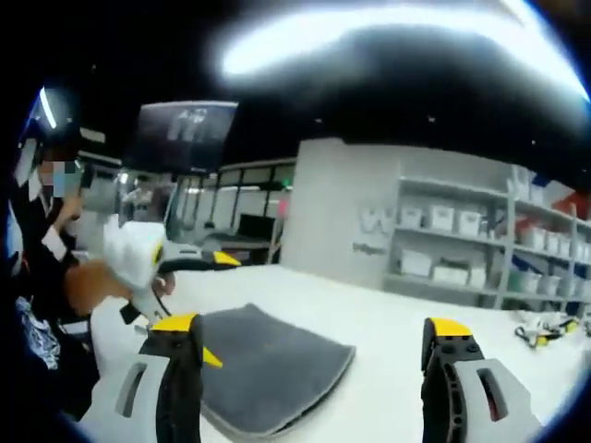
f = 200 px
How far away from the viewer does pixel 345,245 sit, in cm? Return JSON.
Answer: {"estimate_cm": 282.2}
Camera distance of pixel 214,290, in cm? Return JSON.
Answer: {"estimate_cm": 64.1}
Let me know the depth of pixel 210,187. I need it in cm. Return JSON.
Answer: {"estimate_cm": 500.9}
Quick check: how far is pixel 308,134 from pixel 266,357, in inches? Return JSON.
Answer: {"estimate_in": 133.2}
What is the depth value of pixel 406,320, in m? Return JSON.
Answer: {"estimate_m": 0.614}
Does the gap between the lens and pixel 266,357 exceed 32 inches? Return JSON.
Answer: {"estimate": false}
